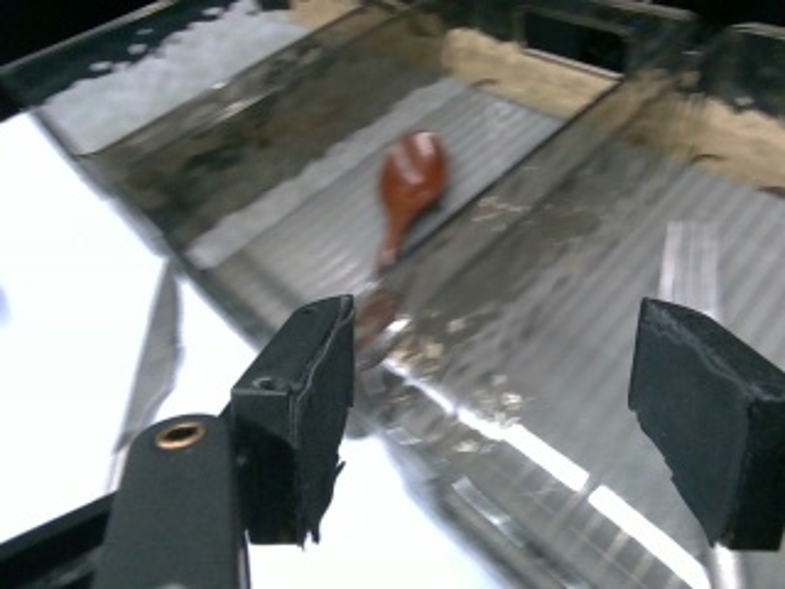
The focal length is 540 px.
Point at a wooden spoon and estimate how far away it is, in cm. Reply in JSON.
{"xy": [413, 177], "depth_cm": 30.7}
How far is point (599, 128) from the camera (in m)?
0.239
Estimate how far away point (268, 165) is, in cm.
31.9
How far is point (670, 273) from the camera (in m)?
0.258
